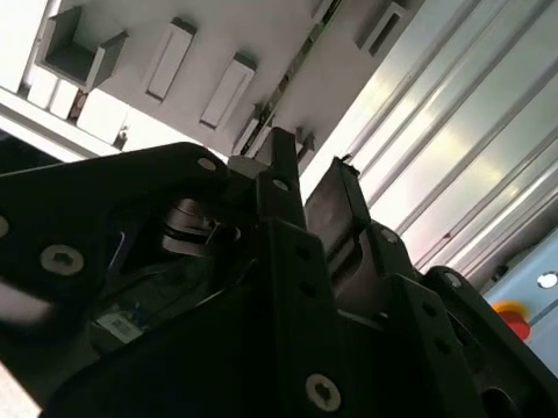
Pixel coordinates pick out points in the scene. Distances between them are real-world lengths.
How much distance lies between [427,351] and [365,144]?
0.29 metres

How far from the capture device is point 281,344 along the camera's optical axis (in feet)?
0.22

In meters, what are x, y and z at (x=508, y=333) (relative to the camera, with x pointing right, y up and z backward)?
(0.052, -0.028, -0.105)

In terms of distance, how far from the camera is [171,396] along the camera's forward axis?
62 mm

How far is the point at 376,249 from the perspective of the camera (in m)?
0.12

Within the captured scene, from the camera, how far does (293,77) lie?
31.8cm

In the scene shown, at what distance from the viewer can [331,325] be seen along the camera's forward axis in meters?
0.08

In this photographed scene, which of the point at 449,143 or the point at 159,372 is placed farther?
the point at 449,143

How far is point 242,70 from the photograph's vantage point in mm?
308

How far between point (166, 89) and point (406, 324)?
274 mm

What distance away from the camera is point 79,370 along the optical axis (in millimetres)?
61

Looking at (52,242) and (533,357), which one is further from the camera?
(533,357)

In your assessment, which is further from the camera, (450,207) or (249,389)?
(450,207)

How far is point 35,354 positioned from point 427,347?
0.205 ft

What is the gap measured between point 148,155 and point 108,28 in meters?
0.25

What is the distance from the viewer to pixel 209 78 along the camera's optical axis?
32.1cm

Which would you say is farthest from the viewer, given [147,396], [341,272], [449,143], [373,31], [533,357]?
[449,143]

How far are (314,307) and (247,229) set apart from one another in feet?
0.12

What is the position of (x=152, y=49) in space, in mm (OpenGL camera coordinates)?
(-87, 110, -312)

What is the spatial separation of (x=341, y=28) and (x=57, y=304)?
280 mm

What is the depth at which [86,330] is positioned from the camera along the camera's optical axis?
0.07 m

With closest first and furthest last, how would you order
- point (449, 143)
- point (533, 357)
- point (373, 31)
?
point (533, 357) < point (373, 31) < point (449, 143)

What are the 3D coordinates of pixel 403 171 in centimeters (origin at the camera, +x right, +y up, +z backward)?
(10.0, 3.0, -36.6)
